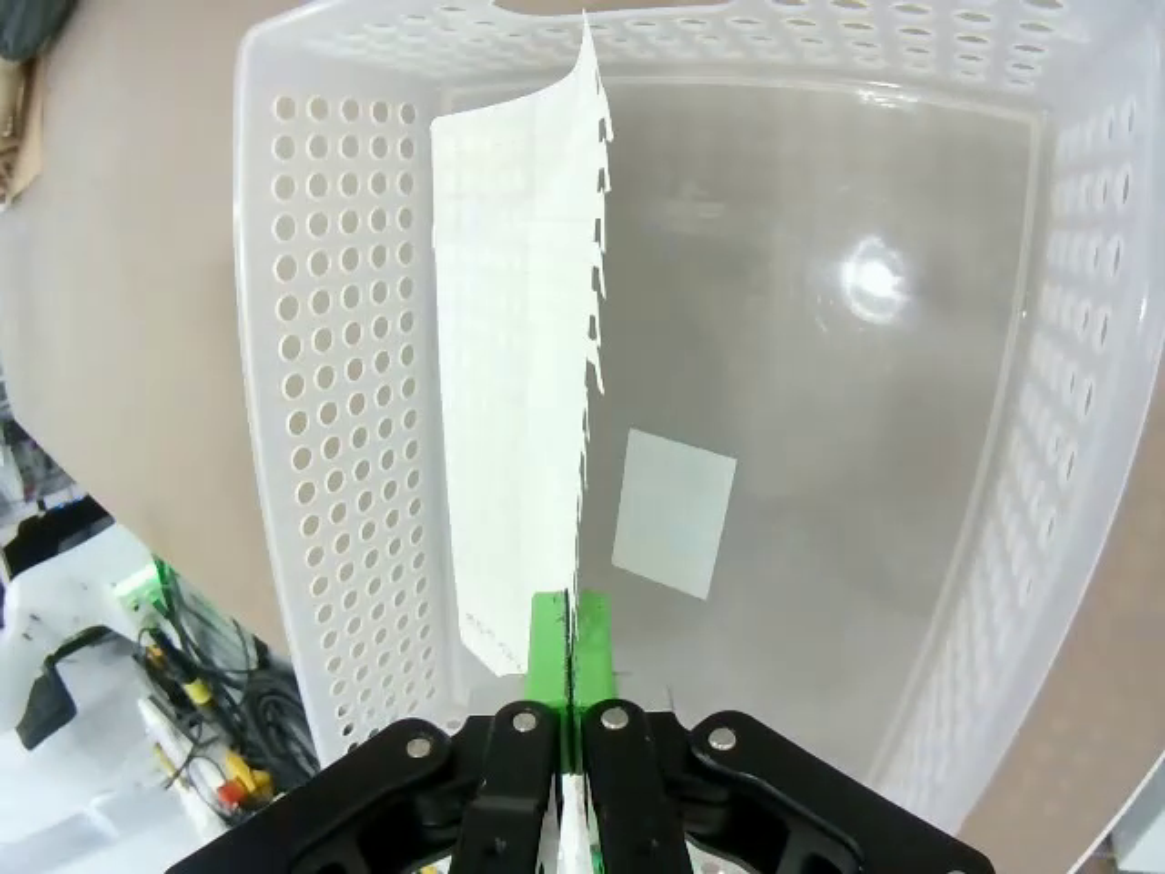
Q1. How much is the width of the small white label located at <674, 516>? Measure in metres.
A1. 0.034 metres.

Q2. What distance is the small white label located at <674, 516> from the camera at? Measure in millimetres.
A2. 205 millimetres.

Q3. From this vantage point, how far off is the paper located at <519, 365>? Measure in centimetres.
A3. 20.9 centimetres.

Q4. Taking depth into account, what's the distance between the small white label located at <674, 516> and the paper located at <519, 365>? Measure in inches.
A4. 2.7 inches.

